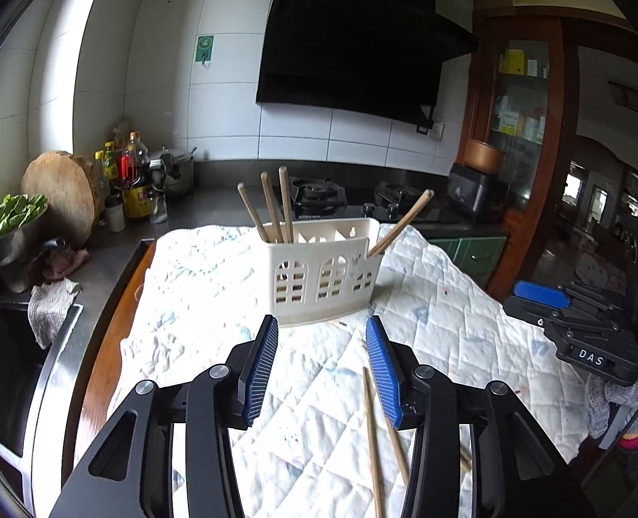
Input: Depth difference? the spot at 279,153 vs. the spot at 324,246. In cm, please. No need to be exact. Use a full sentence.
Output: The front-to-back separation from the spot at 324,246 back to the spot at 279,153 is 77 centimetres.
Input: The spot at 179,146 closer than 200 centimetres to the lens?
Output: Yes.
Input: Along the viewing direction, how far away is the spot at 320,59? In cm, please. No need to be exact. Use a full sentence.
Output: In this image, the depth of the spot at 320,59 is roughly 83 centimetres.
